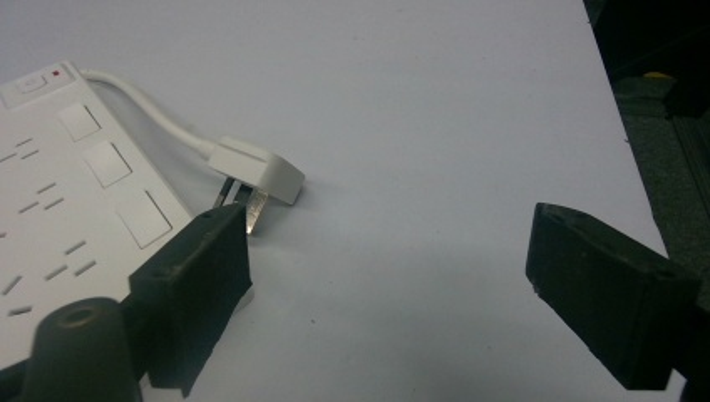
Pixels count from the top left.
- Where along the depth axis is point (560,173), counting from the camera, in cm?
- 18.5 centimeters.
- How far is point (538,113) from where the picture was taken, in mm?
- 215 millimeters.
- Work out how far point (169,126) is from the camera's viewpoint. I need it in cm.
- 19.7 centimeters.
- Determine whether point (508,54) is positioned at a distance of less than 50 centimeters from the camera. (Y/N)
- Y.
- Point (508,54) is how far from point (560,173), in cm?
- 11.3 centimeters.
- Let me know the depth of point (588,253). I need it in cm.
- 7.5 centimeters.
